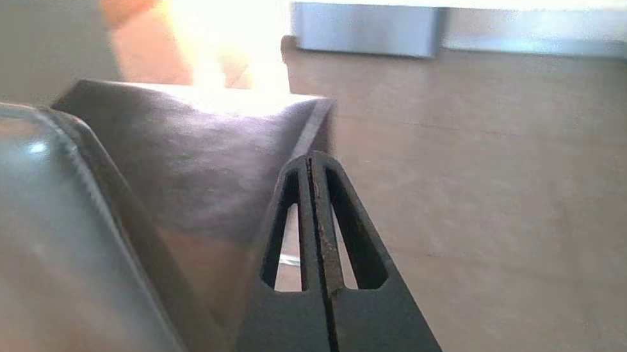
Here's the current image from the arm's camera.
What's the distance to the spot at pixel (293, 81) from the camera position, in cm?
Around 188.0 cm.
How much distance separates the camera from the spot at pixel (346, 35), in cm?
Around 188.0 cm.
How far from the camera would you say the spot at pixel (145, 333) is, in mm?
Around 203 mm.
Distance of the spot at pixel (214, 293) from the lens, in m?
Around 0.321 m.
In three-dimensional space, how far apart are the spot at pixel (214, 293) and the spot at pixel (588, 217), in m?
Around 1.217 m.
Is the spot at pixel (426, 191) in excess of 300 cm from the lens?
No.
